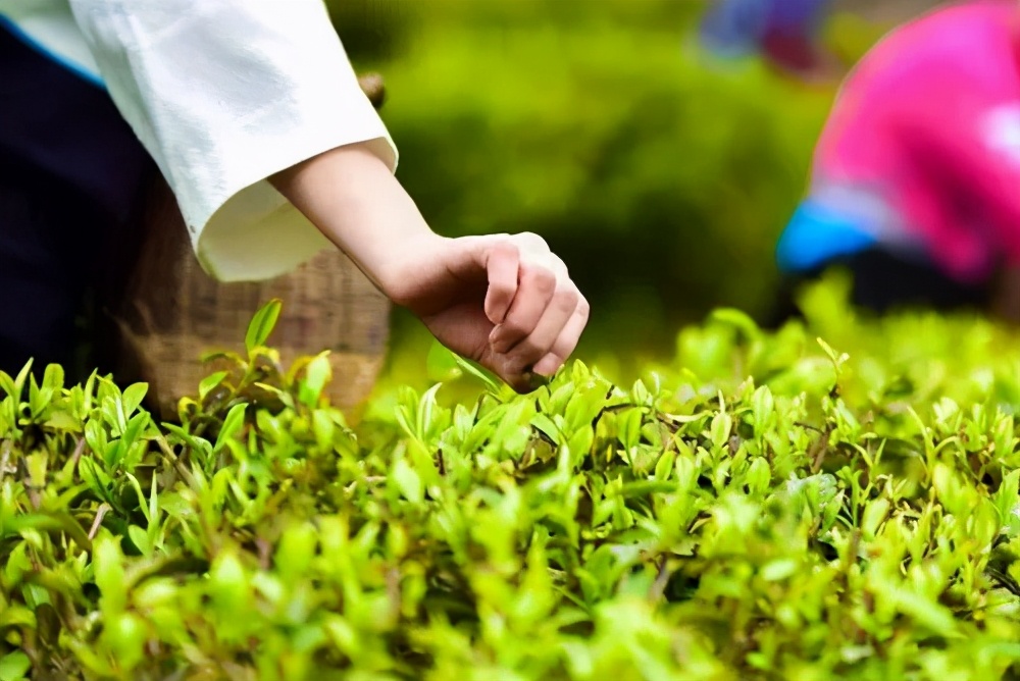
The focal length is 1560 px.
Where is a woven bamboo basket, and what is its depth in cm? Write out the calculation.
Position in the image: (222, 311)
Edge pixels: (106, 305), (388, 317)
Apparent size = √((388 − 106)² + (317 − 305)²) = 282 px
Real size ≈ 21.0 cm
Depth = focal length × real size ÷ apparent size = 1560 × 21.0 ÷ 282 = 116.2 cm
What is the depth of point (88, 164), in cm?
110.9
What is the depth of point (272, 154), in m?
0.903
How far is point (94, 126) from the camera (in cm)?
111.7
